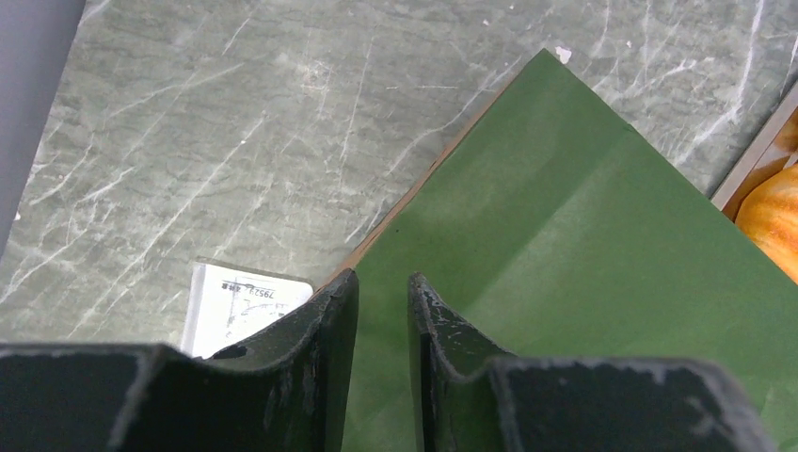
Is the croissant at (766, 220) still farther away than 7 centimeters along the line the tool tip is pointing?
yes
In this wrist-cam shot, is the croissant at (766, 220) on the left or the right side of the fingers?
right
